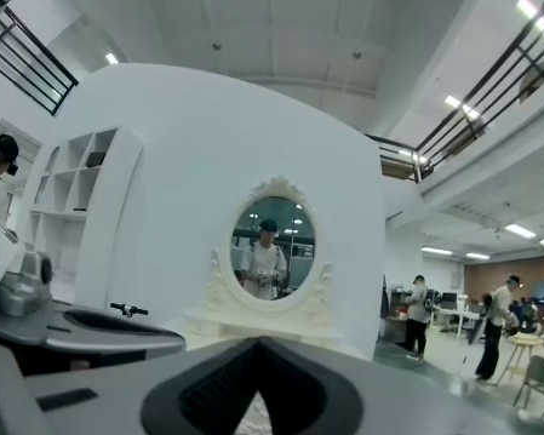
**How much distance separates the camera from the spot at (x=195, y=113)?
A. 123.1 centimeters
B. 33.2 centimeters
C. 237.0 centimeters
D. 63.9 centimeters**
A

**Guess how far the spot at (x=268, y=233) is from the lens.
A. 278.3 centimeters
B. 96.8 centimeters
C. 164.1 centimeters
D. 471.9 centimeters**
B

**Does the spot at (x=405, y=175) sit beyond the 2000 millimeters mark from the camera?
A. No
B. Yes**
B

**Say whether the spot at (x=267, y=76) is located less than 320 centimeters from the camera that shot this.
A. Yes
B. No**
B

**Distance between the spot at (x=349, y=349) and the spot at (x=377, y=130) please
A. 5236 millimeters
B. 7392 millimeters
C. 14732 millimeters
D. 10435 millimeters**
A

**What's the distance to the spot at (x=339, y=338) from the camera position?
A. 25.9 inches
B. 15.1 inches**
A

